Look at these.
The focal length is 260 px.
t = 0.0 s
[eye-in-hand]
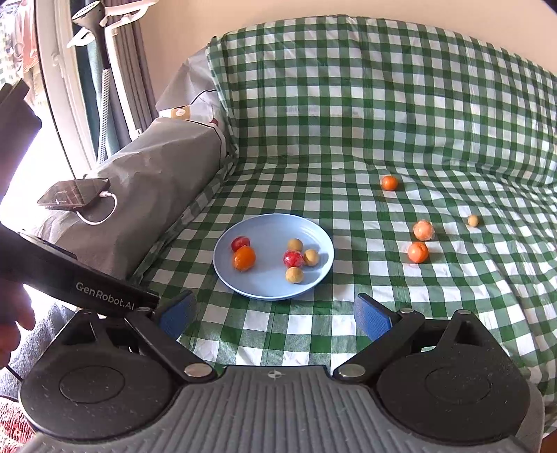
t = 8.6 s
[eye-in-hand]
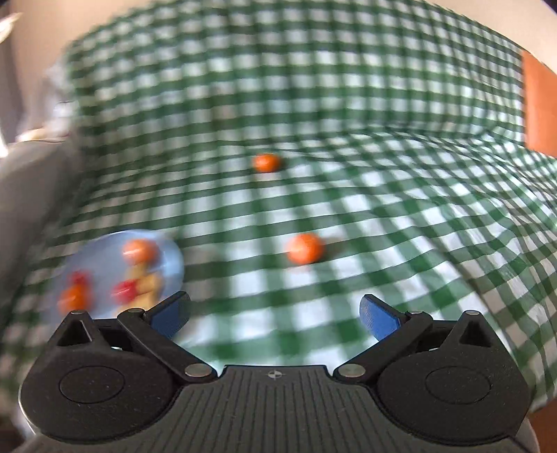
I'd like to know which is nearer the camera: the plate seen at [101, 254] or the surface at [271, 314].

surface at [271, 314]

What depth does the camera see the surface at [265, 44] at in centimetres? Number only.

47.5

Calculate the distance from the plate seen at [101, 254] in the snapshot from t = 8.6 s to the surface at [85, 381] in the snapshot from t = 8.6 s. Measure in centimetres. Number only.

34.8

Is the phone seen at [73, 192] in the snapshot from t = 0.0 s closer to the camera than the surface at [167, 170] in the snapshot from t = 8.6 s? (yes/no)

Yes.

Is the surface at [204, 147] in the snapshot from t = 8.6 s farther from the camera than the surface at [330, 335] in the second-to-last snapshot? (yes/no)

Yes.

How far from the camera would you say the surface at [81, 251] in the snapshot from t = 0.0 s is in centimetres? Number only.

30.0

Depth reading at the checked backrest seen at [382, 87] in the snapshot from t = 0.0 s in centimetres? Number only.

57.6

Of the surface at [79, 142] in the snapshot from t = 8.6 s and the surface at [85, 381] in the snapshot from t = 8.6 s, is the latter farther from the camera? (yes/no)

No.

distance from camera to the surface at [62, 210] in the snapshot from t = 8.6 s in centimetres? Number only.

39.2

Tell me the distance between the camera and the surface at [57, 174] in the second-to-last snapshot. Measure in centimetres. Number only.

82.3

